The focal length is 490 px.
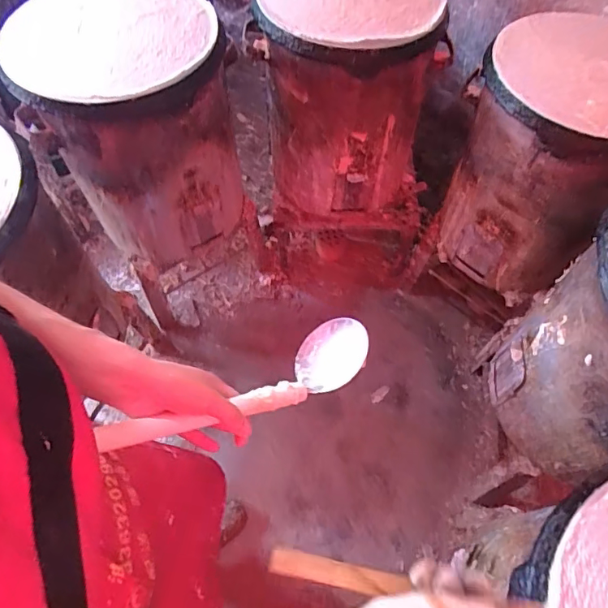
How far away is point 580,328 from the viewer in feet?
2.506

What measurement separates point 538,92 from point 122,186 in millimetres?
828

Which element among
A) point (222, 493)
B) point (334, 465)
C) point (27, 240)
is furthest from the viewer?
point (334, 465)

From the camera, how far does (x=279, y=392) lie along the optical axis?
0.518 metres

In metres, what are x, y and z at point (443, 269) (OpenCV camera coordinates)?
(0.443, -0.109, 1.539)

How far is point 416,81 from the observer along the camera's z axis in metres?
1.007

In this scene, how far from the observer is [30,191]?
0.763m

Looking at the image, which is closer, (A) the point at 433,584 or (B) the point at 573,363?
(A) the point at 433,584

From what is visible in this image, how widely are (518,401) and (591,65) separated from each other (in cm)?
66.4

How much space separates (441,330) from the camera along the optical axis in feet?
5.417

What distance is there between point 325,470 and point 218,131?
0.923 metres

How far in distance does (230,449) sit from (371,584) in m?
1.035

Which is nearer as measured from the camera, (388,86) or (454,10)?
(388,86)

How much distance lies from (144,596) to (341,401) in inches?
43.20

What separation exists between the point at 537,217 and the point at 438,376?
69.3cm

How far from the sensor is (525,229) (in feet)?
3.445

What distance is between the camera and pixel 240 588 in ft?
4.163

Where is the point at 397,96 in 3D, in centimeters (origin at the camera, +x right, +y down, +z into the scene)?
(20.1, -44.8, 102.4)

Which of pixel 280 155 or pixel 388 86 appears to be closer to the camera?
pixel 388 86

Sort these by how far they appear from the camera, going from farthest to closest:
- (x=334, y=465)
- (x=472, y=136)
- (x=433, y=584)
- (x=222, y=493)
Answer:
(x=334, y=465), (x=472, y=136), (x=222, y=493), (x=433, y=584)

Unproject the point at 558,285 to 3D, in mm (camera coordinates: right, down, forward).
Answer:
(473, -35, 895)

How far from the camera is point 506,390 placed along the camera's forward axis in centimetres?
103.4

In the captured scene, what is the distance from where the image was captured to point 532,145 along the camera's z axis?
0.895 m
